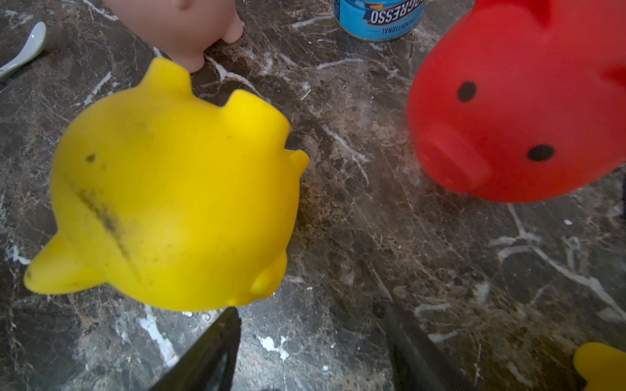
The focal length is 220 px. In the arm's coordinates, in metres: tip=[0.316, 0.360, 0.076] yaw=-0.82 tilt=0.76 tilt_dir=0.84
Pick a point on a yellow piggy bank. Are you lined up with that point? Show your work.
Yellow piggy bank: at (174, 177)
Spot straight below the gripper: (320, 299)
Gap right in the picture ≈ -0.046 m
Gap up in the picture ≈ 0.049 m
Picture right, in the arm's axes = (cos(yaw), sin(yaw)) = (cos(-0.82), sin(-0.82)) = (0.682, -0.731)
Picture up, in the arm's axes = (-sin(yaw), cos(yaw)) = (0.731, 0.682)
Move = gap right × picture right + gap up × picture up = -0.046 × (0.682, -0.731) + 0.049 × (0.731, 0.682) = (0.004, 0.067) m
Target = tip + move = (0.316, 0.360) + (0.004, 0.067) = (0.320, 0.427) m
Length of the move = √(0.004² + 0.067²) = 0.067 m
Lined up (within 0.02 m)? 0.067 ≥ 0.02, so no
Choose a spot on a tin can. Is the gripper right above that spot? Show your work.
Tin can: at (377, 22)
Spot straight below the gripper: (320, 299)
Gap right in the picture ≈ 0.050 m
Gap up in the picture ≈ 0.203 m
Picture right, in the arm's axes = (cos(yaw), sin(yaw)) = (cos(-0.82), sin(-0.82)) = (0.682, -0.731)
Picture up, in the arm's axes = (-sin(yaw), cos(yaw)) = (0.731, 0.682)
Move = gap right × picture right + gap up × picture up = 0.050 × (0.682, -0.731) + 0.203 × (0.731, 0.682) = (0.182, 0.102) m
Target = tip + move = (0.316, 0.360) + (0.182, 0.102) = (0.498, 0.462) m
Length of the move = √(0.182² + 0.102²) = 0.209 m
Lined up (within 0.02 m)? 0.209 ≥ 0.02, so no
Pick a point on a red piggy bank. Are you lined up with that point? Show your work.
Red piggy bank: at (518, 95)
Spot straight below the gripper: (320, 299)
Gap right in the picture ≈ 0.083 m
Gap up in the picture ≈ 0.080 m
Picture right, in the arm's axes = (cos(yaw), sin(yaw)) = (cos(-0.82), sin(-0.82)) = (0.682, -0.731)
Picture up, in the arm's axes = (-sin(yaw), cos(yaw)) = (0.731, 0.682)
Move = gap right × picture right + gap up × picture up = 0.083 × (0.682, -0.731) + 0.080 × (0.731, 0.682) = (0.115, -0.006) m
Target = tip + move = (0.316, 0.360) + (0.115, -0.006) = (0.431, 0.354) m
Length of the move = √(0.115² + (-0.006)²) = 0.115 m
Lined up (within 0.02 m)? 0.115 ≥ 0.02, so no
